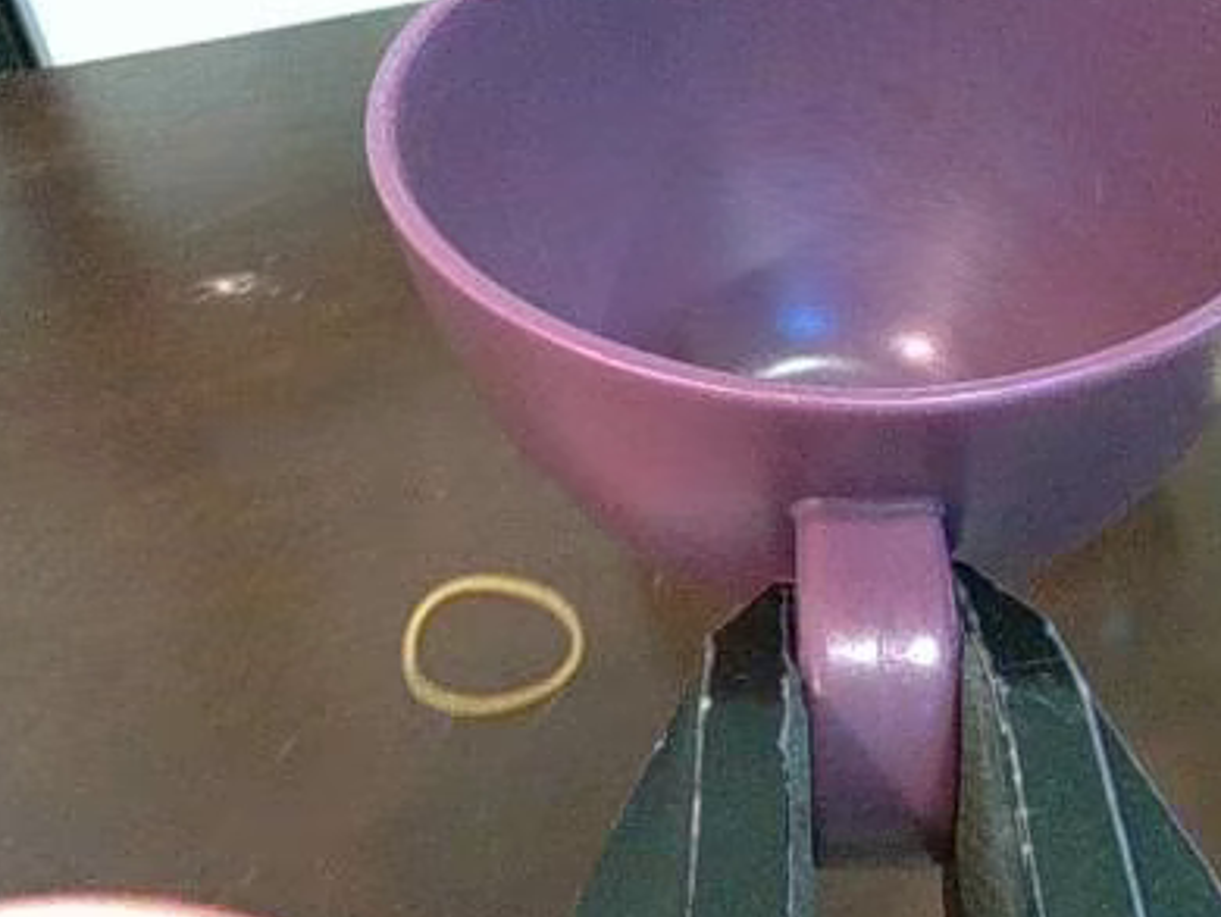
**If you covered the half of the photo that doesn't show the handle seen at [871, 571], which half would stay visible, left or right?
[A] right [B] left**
A

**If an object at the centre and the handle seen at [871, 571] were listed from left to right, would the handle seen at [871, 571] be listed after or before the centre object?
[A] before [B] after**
B

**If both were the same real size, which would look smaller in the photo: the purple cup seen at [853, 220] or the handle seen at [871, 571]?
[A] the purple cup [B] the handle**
A

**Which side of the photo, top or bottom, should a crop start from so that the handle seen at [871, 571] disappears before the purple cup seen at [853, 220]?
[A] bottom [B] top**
A

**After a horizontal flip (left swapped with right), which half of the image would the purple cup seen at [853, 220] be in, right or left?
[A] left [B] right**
A

